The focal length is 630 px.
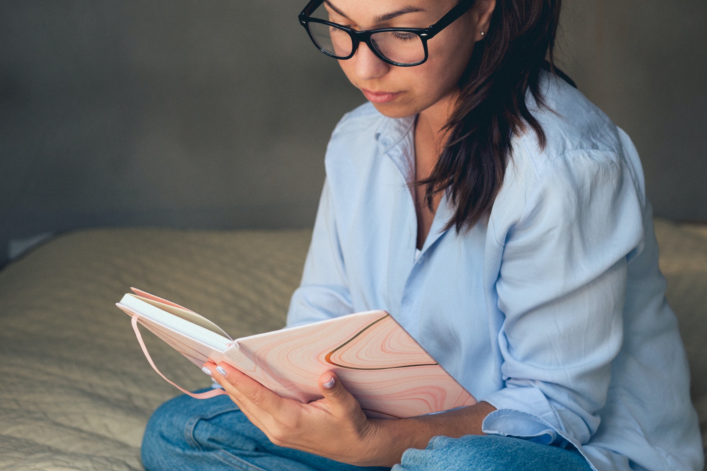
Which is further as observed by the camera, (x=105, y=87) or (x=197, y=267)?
(x=105, y=87)

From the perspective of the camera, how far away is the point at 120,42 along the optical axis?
276 cm

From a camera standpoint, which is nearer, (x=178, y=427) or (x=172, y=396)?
(x=178, y=427)

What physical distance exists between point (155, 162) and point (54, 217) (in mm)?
499

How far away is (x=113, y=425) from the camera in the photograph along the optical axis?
1.21m

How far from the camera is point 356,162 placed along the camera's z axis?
1128 mm

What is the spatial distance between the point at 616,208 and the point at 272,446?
24.8 inches

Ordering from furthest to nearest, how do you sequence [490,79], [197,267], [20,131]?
[20,131]
[197,267]
[490,79]

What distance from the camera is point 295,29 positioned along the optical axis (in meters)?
2.95

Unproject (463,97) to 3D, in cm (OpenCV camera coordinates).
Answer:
(15, -19, 88)

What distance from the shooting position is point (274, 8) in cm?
293

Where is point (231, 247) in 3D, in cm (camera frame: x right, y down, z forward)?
(-43, 4, 223)

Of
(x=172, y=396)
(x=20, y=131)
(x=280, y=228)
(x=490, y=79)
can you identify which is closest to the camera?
(x=490, y=79)

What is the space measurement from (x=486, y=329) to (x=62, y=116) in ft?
7.84

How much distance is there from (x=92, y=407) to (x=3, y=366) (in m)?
0.33

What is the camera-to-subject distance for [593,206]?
2.57 ft

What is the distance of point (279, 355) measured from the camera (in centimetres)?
72

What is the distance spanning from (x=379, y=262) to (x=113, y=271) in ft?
3.95

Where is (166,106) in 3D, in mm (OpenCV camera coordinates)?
(-852, -587, 2873)

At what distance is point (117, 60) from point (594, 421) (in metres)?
2.57

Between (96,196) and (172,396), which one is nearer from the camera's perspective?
(172,396)

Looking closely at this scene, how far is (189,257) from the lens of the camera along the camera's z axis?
6.95ft

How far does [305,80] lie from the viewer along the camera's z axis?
9.88 ft
